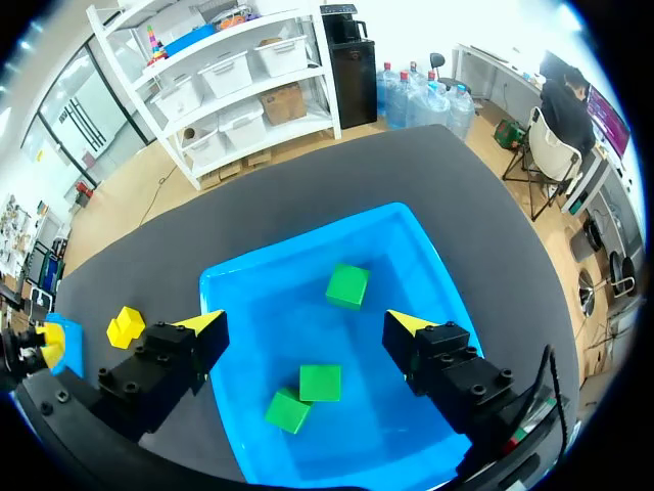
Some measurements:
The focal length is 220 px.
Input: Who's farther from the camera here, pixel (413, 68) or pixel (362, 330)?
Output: Pixel (413, 68).
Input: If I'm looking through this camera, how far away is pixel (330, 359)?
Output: 16.5cm.
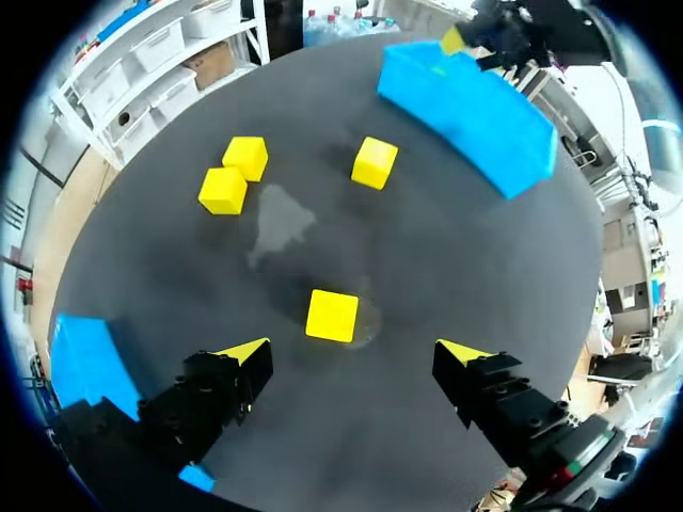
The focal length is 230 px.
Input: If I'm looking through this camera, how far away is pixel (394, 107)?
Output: 23.2cm.
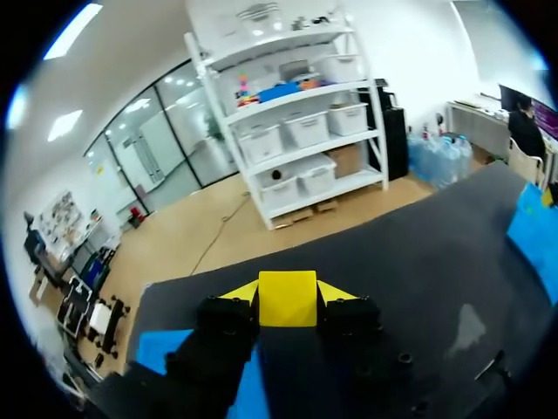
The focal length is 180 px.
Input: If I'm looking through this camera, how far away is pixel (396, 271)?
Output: 22.0cm.
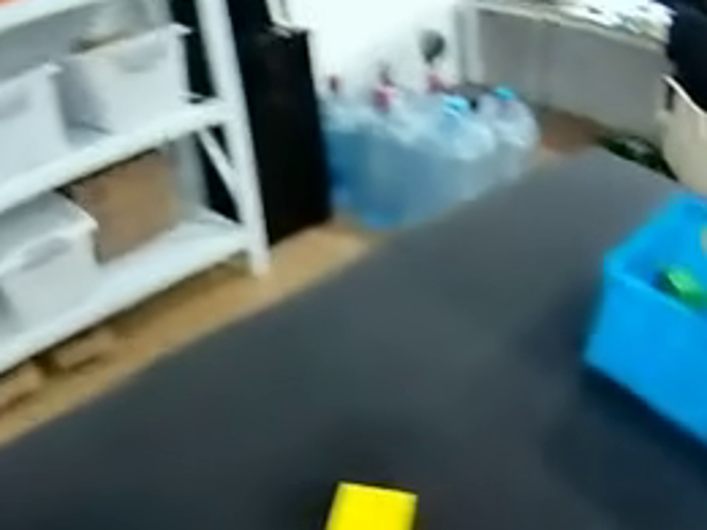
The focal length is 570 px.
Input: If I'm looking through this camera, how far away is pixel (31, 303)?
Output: 129.7cm.
